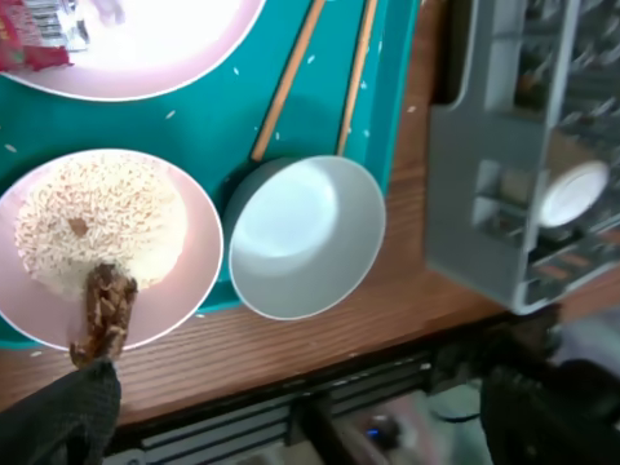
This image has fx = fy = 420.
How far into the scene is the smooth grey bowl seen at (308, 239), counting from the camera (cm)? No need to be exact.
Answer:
34 centimetres.
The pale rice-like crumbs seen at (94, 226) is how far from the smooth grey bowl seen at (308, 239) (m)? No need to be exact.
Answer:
0.16 metres.
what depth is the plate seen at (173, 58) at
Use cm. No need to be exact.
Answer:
23 centimetres.
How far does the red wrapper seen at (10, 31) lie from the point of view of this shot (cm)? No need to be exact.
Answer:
18 centimetres.
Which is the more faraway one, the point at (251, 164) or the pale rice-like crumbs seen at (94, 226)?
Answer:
The point at (251, 164).
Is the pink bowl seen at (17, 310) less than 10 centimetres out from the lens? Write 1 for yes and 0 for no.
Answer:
0
